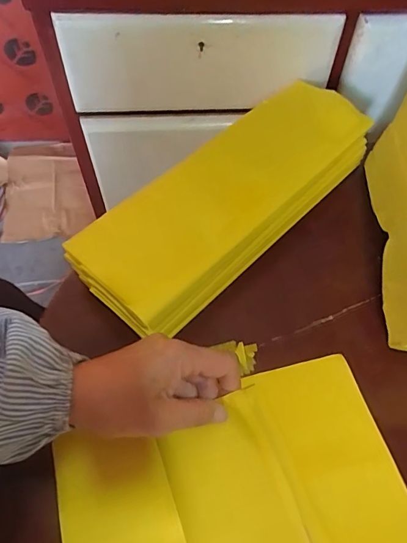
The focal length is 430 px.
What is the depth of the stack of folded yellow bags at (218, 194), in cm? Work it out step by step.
Edges: (101, 301), (364, 115)
Physical size ≈ 35.3 cm
Apparent size = √((364 - 101)² + (301 - 115)²) = 322 px
Distance = focal length × physical size / apparent size = 430 × 35.3 / 322 = 47.1 cm
